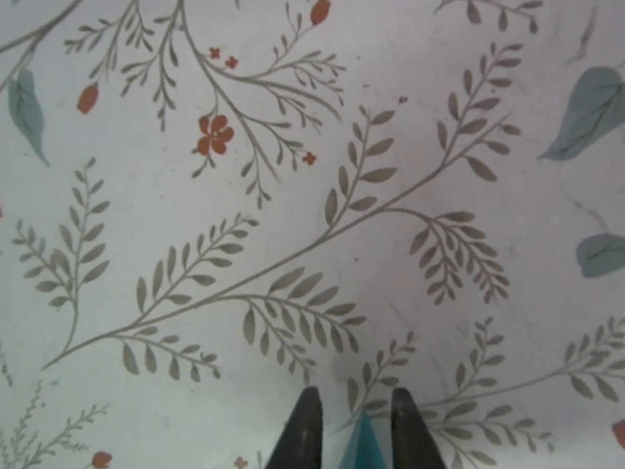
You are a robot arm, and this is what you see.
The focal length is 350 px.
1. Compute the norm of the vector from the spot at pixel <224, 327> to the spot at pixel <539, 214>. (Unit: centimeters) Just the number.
10.4
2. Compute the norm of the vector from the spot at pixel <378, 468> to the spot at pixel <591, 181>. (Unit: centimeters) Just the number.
10.2
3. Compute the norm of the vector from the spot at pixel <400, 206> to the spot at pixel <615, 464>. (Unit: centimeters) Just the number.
9.2
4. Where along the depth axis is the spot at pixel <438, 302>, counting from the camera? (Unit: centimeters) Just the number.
10.3
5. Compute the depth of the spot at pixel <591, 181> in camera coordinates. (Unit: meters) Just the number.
0.091
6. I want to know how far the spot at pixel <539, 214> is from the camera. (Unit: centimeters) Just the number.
9.5
